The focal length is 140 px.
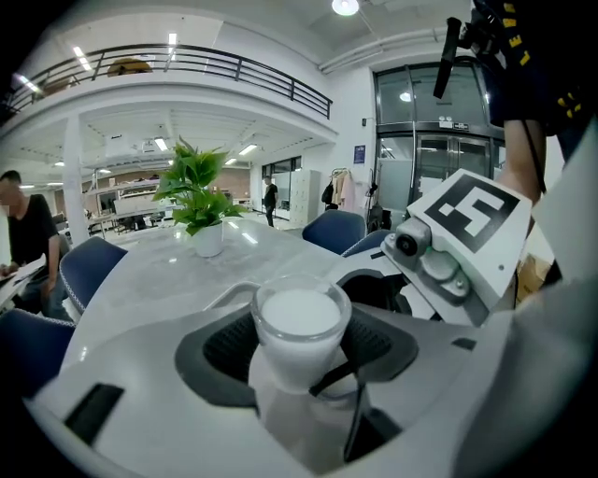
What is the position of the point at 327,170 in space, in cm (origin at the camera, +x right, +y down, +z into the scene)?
(81.9, -188.3, 376.9)

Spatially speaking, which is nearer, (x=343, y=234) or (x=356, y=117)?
(x=343, y=234)

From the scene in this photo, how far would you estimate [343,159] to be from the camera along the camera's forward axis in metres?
3.327

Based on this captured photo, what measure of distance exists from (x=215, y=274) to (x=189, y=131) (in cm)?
429.9

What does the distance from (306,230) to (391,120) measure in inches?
147.73

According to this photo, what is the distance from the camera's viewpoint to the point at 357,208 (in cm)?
326.7

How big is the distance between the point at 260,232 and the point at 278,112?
9.383 ft

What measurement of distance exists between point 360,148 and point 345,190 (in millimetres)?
1193

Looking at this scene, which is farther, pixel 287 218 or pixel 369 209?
pixel 287 218

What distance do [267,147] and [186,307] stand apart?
5.354 meters

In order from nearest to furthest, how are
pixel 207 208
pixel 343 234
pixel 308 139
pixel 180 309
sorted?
pixel 180 309, pixel 207 208, pixel 343 234, pixel 308 139

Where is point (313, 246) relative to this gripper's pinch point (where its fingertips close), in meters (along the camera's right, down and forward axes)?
(0.046, -0.017, 0.403)

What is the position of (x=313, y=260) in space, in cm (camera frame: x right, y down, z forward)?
(4.3, 7.0, 40.8)

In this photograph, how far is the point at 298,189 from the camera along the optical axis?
4202mm

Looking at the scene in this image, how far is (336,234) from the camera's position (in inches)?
31.62

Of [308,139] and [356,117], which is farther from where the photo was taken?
[308,139]

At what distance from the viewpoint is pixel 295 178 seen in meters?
4.200

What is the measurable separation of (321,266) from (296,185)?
4.193 metres

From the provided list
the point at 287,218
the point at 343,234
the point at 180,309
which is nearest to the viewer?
the point at 180,309

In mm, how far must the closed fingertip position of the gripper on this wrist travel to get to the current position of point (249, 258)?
328

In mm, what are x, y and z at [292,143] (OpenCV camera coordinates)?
(-192, -3062, 4147)

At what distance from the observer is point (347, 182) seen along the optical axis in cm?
295.0

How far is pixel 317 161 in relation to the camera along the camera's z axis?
3978 mm

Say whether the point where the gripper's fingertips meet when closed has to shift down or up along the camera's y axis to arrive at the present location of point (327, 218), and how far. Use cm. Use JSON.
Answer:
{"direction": "up", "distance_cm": 16.2}

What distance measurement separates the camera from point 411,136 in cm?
224.4

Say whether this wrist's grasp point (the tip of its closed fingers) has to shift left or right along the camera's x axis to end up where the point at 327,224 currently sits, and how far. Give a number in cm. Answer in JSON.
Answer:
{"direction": "right", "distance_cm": 17.0}

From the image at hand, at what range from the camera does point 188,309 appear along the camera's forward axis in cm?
20.0
